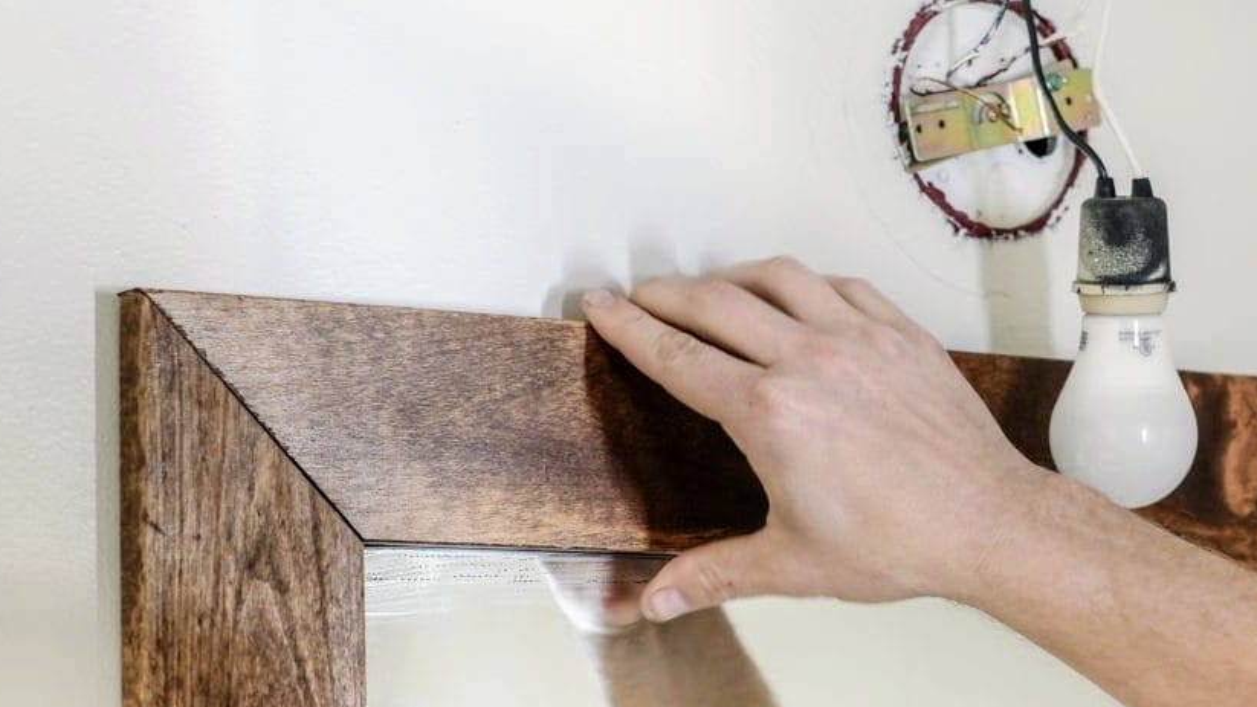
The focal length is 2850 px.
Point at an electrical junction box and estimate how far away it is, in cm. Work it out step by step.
Pixel: (996, 115)
Endpoints: (903, 133), (1094, 93)
Span in pixels = √((1094 − 903)² + (133 − 93)²) = 195 px
Real span ≈ 8.3 cm
Depth = focal length × real span / span in pixels = 2850 × 8.3 / 195 = 121.3 cm
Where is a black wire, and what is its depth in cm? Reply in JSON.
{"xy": [1042, 69], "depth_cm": 122.3}
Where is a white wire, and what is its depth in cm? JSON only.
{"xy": [1101, 48], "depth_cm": 123.0}
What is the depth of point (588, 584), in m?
1.11
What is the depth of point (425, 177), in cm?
112.4
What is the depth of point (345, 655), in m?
1.06
